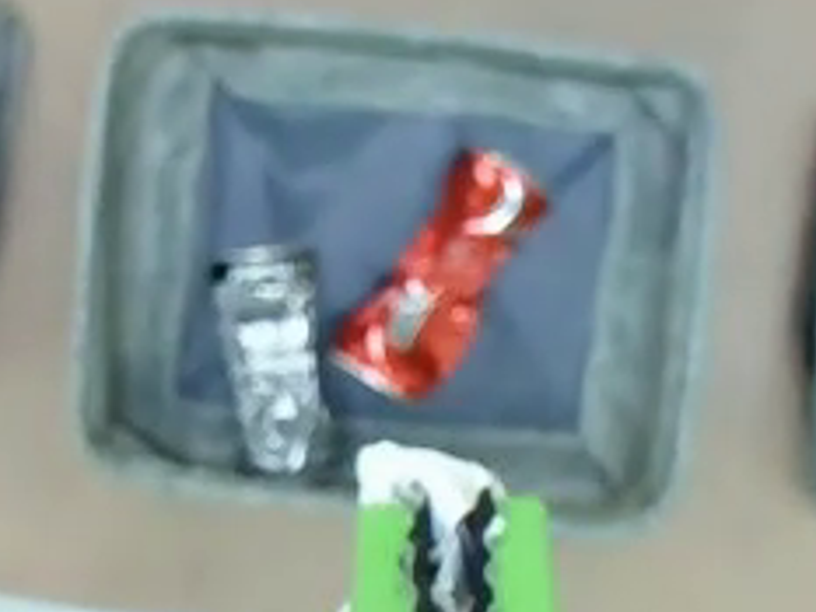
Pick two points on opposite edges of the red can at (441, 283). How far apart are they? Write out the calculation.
True size ≈ 12.3 cm
Edge pixels: (372, 385), (520, 168)
Apparent size = √((520 − 372)² + (385 − 168)²) = 263 px
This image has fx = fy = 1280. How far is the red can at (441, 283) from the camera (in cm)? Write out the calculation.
Distance from the camera = focal length × true size / apparent size = 1280 × 12.3 / 263 = 59.9 cm
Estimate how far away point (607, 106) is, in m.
0.634
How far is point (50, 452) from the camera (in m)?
0.657
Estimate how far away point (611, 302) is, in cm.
64.3
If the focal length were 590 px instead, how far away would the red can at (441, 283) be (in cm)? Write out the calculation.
Distance from the camera = focal length × true size / apparent size = 590 × 12.3 / 263 = 27.6 cm
